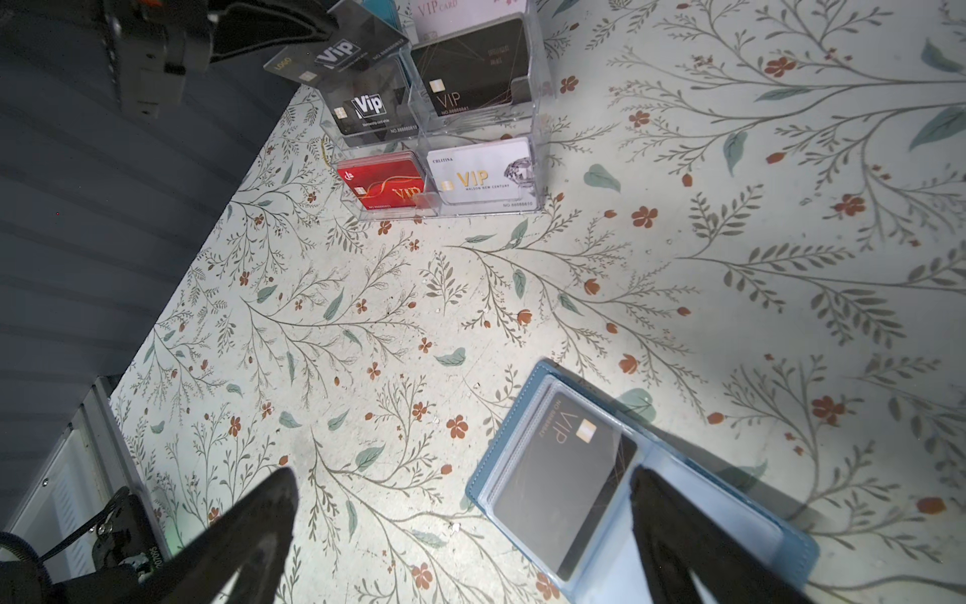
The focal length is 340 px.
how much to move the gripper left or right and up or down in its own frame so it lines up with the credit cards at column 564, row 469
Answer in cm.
Shift 6 centimeters to the right and 10 centimeters down.

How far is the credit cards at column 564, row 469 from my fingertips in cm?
The credit cards at column 564, row 469 are 14 centimeters away.

